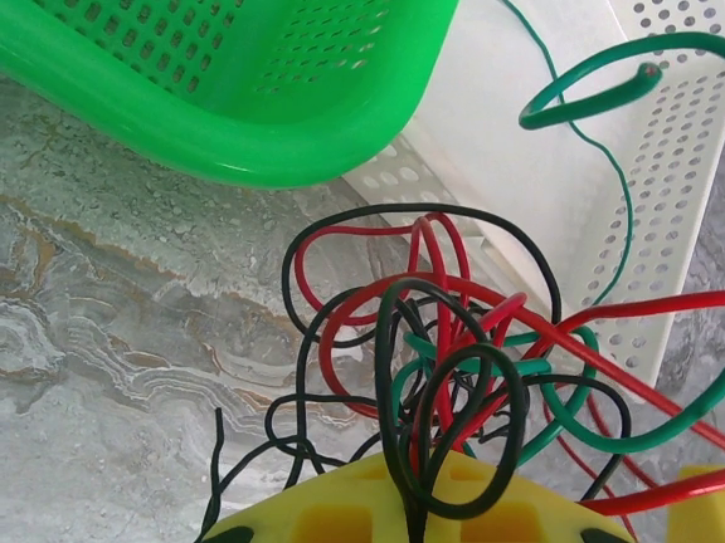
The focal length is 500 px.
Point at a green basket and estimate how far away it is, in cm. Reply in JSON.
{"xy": [239, 87], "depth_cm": 20.7}
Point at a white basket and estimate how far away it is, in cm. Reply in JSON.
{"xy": [462, 152], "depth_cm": 30.6}
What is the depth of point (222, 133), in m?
0.12
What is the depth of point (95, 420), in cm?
18.5
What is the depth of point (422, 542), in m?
0.06
